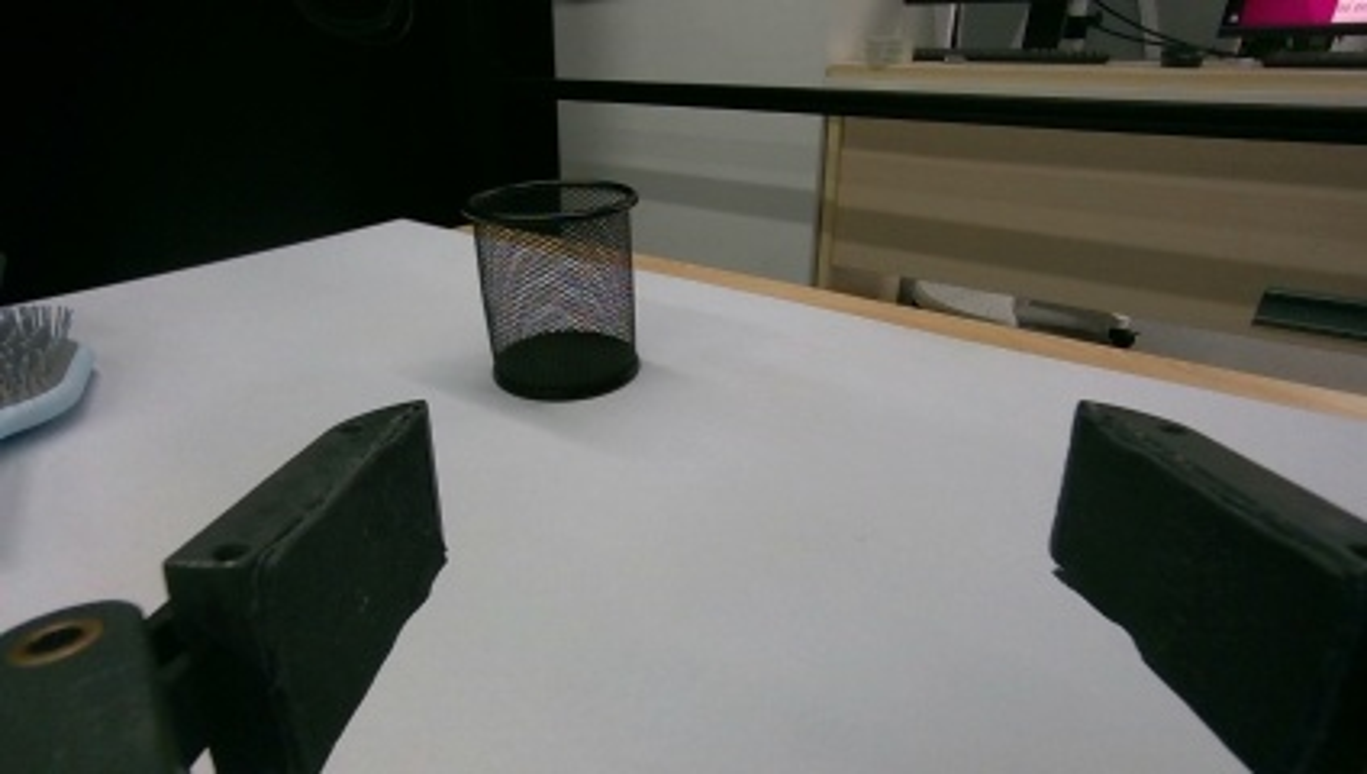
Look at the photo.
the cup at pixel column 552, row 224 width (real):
0.08 m
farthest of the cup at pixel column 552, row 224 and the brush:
The brush
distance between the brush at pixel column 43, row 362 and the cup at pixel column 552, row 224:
0.30 m
